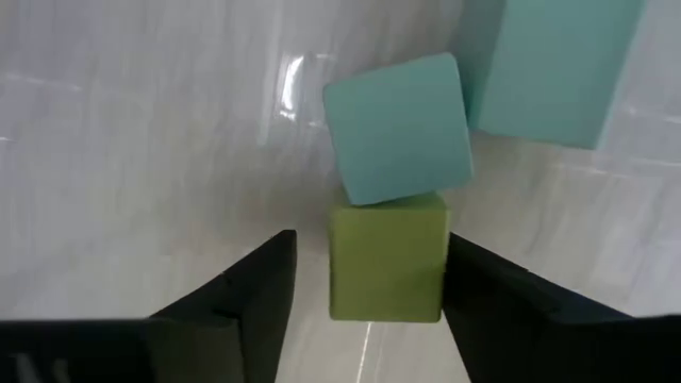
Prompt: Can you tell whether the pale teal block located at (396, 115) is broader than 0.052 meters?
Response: No

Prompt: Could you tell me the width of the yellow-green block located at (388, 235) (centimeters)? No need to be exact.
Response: 3 centimeters

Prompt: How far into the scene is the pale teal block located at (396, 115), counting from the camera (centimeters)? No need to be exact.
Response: 8 centimeters

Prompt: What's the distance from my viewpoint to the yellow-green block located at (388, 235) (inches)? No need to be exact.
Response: 3 inches

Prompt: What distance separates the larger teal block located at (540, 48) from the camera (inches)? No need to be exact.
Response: 3 inches

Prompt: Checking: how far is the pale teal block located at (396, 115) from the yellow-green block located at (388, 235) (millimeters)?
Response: 29 millimeters

